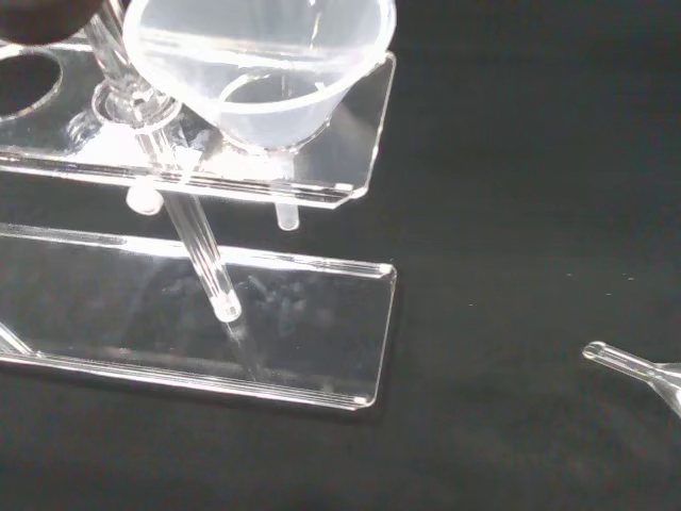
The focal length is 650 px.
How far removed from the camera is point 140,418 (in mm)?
376

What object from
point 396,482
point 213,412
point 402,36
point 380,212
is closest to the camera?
point 396,482

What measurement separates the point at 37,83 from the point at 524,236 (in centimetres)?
29.7

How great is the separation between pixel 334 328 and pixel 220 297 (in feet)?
0.235

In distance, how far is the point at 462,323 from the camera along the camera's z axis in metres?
0.397

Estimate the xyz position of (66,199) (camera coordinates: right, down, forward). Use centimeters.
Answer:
(-20.0, -4.1, 47.4)

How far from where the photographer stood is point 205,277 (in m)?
0.364

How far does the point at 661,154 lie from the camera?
461 mm

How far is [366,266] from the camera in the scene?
0.423 metres

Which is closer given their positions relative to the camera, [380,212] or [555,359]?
[555,359]

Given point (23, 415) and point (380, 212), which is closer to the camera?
point (23, 415)

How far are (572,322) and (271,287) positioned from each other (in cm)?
18.6

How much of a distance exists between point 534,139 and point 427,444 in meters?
0.242

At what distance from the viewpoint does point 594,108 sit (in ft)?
1.609

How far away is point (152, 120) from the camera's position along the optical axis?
253 mm

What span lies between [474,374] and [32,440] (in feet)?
0.838

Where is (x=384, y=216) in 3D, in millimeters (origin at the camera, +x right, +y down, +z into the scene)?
(28, -28, 447)

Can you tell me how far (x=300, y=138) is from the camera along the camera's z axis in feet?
0.785

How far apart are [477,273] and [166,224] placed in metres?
0.215

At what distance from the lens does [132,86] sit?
0.255 m

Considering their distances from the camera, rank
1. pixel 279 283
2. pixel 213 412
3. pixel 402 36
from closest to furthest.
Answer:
pixel 213 412 → pixel 279 283 → pixel 402 36

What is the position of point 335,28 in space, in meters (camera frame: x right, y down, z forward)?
(-0.003, -0.091, 0.259)
